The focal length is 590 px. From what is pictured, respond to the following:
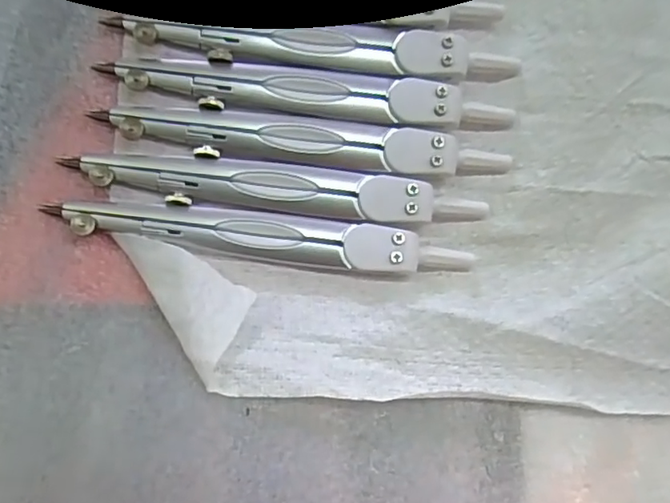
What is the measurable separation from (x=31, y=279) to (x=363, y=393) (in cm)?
10.2

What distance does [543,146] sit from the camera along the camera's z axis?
0.644ft

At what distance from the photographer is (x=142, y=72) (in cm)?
18.0

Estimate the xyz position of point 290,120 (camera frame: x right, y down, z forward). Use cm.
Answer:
(-1.4, -4.1, 18.6)

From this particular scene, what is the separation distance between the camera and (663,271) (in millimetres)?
202

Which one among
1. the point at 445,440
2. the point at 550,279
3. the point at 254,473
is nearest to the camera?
the point at 254,473

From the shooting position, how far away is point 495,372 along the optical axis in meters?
0.19

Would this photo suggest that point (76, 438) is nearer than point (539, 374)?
Yes

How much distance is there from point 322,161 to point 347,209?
0.68 inches

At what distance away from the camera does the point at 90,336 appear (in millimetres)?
171

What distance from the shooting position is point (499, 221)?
0.20 metres

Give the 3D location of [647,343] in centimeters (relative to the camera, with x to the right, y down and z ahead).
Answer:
(10.6, 3.1, 20.0)

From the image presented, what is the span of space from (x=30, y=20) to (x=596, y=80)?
181 millimetres

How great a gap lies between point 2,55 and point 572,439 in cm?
21.4

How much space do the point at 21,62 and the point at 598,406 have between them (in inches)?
8.26

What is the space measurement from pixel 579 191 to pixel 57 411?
0.566 ft

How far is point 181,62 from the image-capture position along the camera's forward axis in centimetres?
18.4

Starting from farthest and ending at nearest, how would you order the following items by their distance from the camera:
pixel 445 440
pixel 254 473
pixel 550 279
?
pixel 550 279, pixel 445 440, pixel 254 473

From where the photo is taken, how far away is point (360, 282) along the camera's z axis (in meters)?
0.19

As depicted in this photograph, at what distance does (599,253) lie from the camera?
0.662ft

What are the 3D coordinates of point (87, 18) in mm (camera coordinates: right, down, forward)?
(-76, -72, 183)

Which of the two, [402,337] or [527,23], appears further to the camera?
[527,23]

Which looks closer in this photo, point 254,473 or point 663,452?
point 254,473
